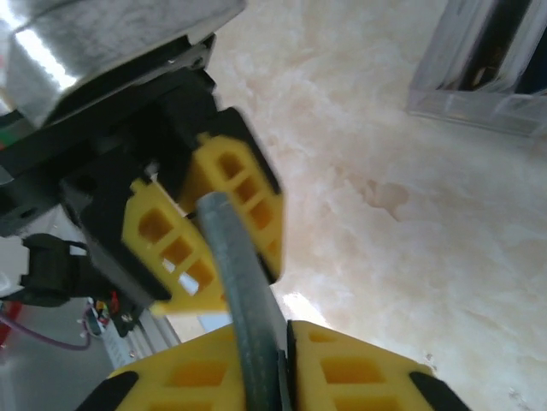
Question: what depth is the spot at pixel 313,80 at
(Unit: centimeters)
Answer: It's 35.6 cm away.

Question: How far from the camera would you say the spot at pixel 232,43 is (centimeters)?
Answer: Roughly 45.3 cm.

Question: Ranking the spot at pixel 247,173 and the spot at pixel 138,187 by distance from the camera, which comes out farther?
Answer: The more distant is the spot at pixel 247,173.

Question: Determine whether the spot at pixel 194,100 is located at a distance greater than 7.6 cm from the camera.
Answer: Yes

Question: Based on this photo, what's the distance between the spot at pixel 96,246 and the spot at pixel 138,187 (centimeters)?
Answer: Roughly 2.2 cm in a straight line.

